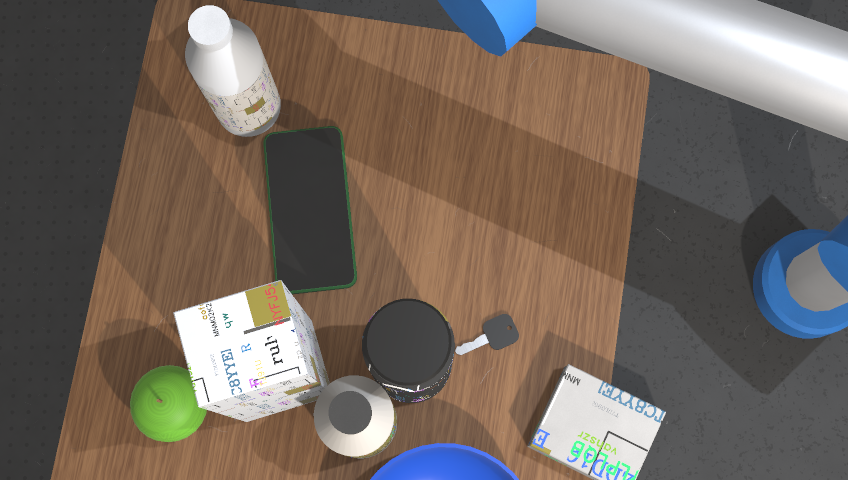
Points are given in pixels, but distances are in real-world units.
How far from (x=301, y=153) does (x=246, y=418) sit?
0.228m

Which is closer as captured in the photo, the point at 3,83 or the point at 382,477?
the point at 382,477

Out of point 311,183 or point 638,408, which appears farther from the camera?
point 311,183

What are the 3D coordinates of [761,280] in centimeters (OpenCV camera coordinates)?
(27.4, 3.3, 93.8)

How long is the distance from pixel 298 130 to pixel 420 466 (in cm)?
30.1

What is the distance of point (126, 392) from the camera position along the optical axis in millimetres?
951

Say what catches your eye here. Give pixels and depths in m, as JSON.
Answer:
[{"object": "jar", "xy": [409, 349], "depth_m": 0.803}]

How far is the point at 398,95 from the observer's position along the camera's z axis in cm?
100.2

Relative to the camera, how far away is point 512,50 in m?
1.010

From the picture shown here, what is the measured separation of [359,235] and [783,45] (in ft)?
1.556

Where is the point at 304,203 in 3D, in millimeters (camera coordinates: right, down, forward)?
(-101, -31, 974)

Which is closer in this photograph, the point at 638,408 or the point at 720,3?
the point at 720,3

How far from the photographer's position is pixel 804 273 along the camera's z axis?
0.886 metres

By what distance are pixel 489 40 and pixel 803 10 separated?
49.6 cm

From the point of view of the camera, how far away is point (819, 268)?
2.800 ft

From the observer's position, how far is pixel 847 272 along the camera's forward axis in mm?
781

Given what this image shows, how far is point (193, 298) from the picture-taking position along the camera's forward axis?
96.7cm

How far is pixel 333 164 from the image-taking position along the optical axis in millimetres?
981
